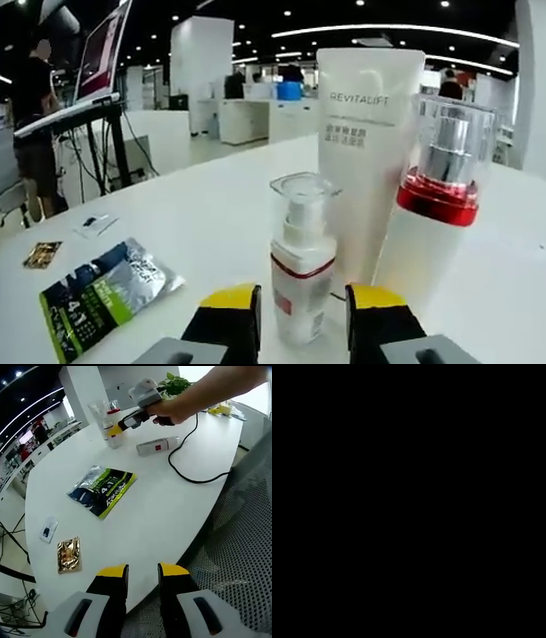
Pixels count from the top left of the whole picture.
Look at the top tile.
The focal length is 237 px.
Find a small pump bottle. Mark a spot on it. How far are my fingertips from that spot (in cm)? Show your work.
Where the fingertips would meet: at (322, 280), depth ~ 12.8 cm
Small pump bottle: at (303, 273), depth ~ 10.6 cm
Forward = object depth - fingertip depth = 10.6 - 12.8 = -2.2 cm
Right of the fingertips ~ -1.1 cm
Down from the fingertips ~ -1.3 cm
Distance = sqrt(forward**2 + right**2 + down**2) = sqrt((-2.2)**2 + (-1.1)**2 + (-1.3)**2) = 2.8 cm
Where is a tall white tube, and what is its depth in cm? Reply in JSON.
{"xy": [365, 170], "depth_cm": 11.3}
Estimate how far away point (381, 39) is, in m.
4.719
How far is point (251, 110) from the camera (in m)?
3.586
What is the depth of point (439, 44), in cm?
423.0
